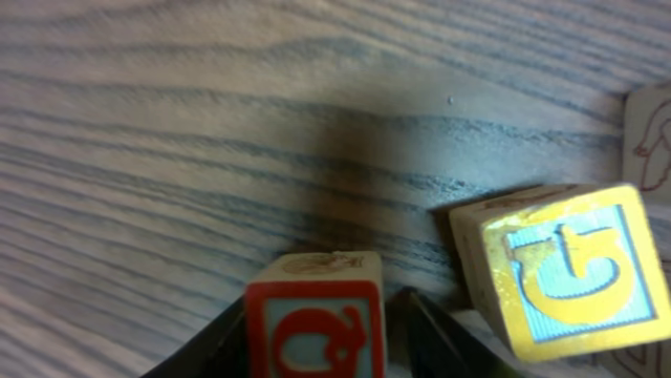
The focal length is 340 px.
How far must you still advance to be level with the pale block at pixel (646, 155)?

6 millimetres

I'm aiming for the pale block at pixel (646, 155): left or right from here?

Right

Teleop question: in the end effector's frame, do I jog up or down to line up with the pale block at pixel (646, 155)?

Up

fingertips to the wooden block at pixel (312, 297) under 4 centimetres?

Yes

